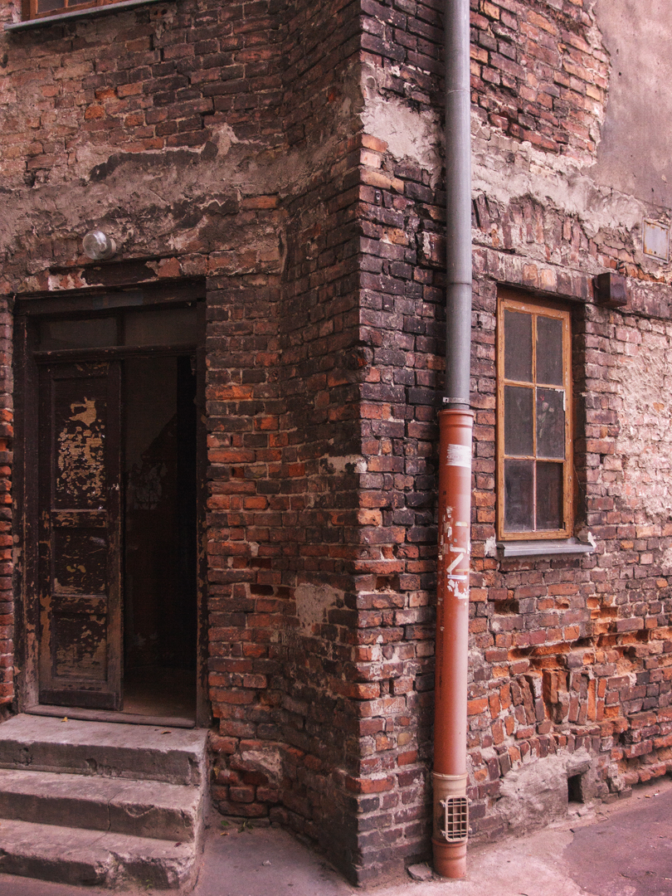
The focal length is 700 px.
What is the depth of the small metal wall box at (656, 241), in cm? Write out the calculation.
Endpoints: (656, 221), (655, 258)
Actual size ≈ 23.4 cm
Size in pixels = √((656 - 655)² + (258 - 221)²) = 37 px
Depth = focal length · actual size / size in pixels = 700 · 23.4 / 37 = 442.7 cm
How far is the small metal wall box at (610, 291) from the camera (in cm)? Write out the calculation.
Endpoints: (610, 271), (610, 306)
Actual size ≈ 20.5 cm
Size in pixels = 306 - 271 = 35 px
Depth = focal length · actual size / size in pixels = 700 · 20.5 / 35 = 410.0 cm
